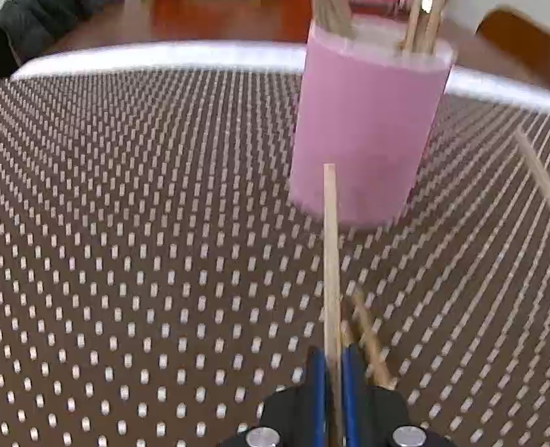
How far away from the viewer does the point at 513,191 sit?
26.8 cm

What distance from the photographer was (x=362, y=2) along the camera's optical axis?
0.789 m

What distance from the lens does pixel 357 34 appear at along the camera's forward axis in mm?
197

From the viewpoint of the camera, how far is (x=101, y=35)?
490 mm

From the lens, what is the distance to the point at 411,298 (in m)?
0.188

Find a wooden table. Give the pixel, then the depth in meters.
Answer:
(219,16), 0.567 meters

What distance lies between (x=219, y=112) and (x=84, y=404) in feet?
0.782

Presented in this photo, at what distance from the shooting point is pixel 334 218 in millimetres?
153

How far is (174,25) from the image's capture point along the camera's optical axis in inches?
20.39

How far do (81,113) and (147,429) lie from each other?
27.0cm

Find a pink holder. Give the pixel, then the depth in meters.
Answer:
[365,126], 0.187 meters

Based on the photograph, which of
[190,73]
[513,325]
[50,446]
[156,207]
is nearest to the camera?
[50,446]

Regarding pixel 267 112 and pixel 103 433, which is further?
pixel 267 112

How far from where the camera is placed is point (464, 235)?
226 mm

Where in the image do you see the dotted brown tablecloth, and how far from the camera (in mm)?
[62,245], 199 mm

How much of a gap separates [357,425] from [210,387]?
0.085m

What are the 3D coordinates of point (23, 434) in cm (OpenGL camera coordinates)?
(-10.6, -8.1, -12.4)

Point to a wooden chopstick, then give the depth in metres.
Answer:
(330,237), 0.146 metres

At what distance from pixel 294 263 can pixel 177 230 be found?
65 millimetres

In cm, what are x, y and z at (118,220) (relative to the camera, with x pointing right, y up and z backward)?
(-8.9, 0.3, -21.6)

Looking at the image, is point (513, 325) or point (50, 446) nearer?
point (50, 446)
